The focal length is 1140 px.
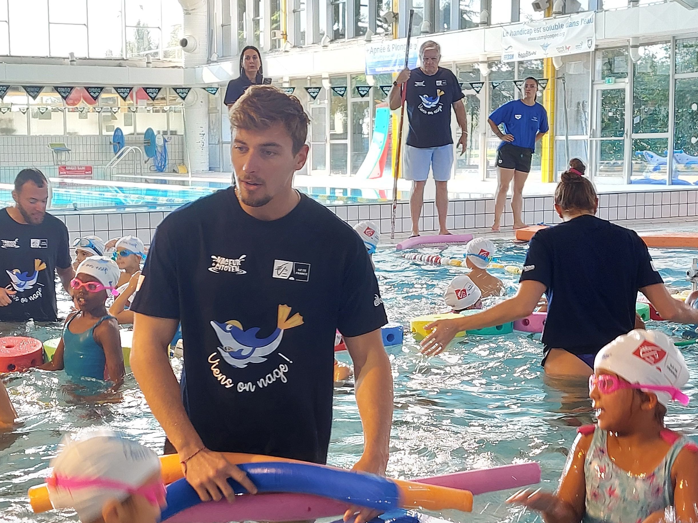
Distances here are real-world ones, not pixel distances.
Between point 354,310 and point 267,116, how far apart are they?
0.62 metres

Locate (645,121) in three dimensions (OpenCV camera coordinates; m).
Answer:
(5.91, -2.79, 22.92)

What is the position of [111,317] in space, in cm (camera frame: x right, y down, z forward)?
(-133, 32, 640)

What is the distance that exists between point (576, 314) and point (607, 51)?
19.0 meters

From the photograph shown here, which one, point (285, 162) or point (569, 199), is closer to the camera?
point (285, 162)

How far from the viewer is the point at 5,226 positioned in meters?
7.41

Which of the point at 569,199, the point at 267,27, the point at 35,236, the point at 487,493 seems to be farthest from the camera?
the point at 267,27

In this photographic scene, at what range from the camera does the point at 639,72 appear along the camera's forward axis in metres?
22.8

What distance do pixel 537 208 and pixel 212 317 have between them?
13870 mm

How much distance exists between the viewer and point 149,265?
3.16 m

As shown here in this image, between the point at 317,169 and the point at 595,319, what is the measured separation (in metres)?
27.8

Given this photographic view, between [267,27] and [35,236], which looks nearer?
[35,236]

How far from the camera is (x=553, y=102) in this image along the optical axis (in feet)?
79.6

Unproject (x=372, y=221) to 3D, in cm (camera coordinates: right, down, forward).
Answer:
(31, -54, 1526)

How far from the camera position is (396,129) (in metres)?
25.5

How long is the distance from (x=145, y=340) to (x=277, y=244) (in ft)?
1.46

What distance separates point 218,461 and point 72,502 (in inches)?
18.1

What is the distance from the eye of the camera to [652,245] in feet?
43.6

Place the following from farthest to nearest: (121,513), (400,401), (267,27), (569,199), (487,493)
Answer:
(267,27)
(400,401)
(569,199)
(487,493)
(121,513)

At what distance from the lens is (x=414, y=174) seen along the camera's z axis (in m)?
13.8

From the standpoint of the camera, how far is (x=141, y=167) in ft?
119

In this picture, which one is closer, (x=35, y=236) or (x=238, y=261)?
(x=238, y=261)

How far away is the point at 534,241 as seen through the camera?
208 inches
